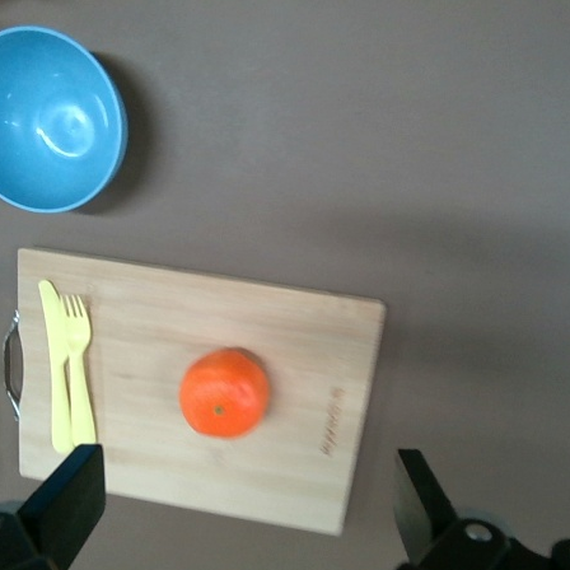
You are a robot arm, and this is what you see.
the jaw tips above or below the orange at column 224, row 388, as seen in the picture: below
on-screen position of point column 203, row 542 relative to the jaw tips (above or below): below
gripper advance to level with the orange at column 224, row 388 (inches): 9.1
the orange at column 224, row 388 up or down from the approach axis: down
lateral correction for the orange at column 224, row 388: left
